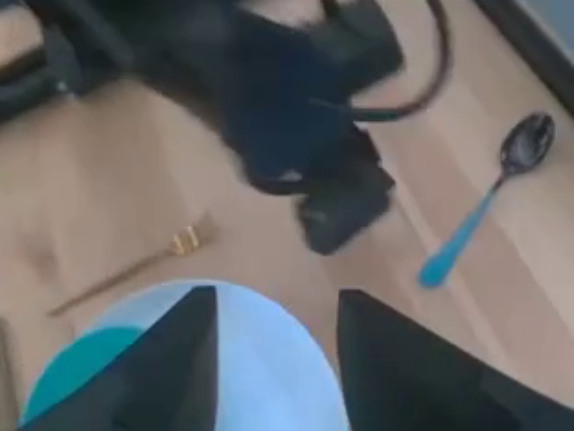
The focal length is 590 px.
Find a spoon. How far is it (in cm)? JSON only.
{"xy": [525, 148], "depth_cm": 48.3}
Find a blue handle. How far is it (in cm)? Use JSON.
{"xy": [438, 264], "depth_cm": 48.0}
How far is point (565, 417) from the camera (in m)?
0.063
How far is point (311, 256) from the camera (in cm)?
51.9
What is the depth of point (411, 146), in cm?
53.4
